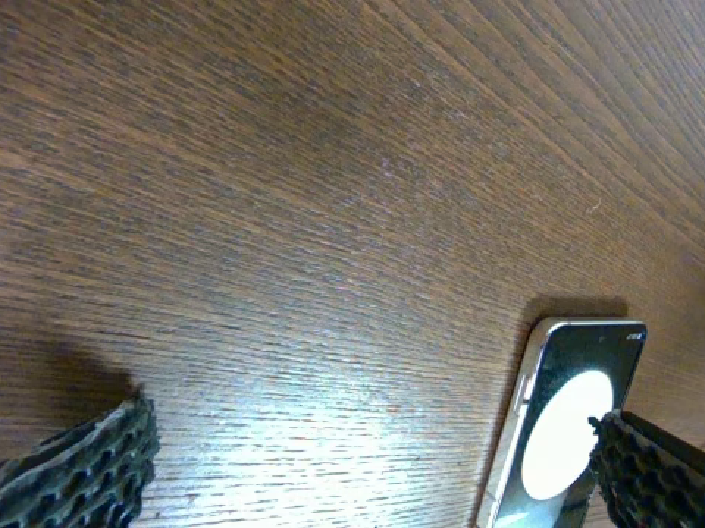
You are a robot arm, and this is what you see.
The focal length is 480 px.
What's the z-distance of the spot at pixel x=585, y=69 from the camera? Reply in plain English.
The camera is separated from the spot at pixel x=585, y=69 by 14.6 cm.
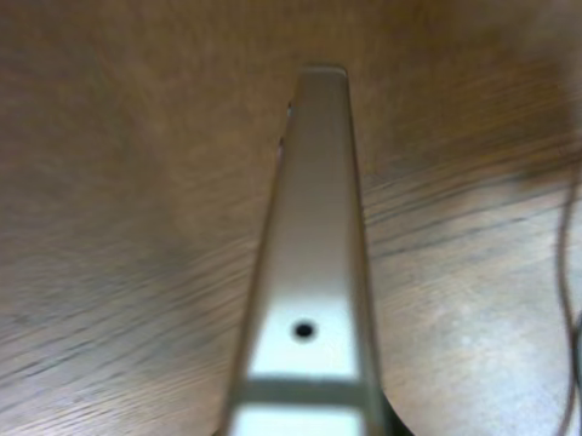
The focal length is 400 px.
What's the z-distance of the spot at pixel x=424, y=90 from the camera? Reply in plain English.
The camera is separated from the spot at pixel x=424, y=90 by 16.2 cm.
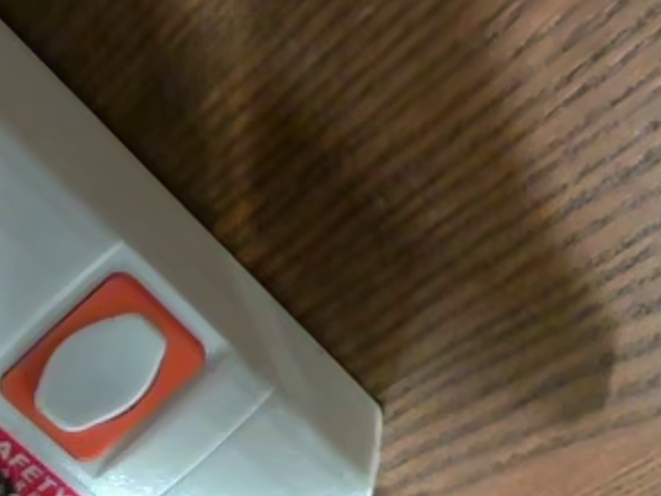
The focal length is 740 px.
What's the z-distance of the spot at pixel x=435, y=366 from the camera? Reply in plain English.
The camera is separated from the spot at pixel x=435, y=366 by 11.5 cm.
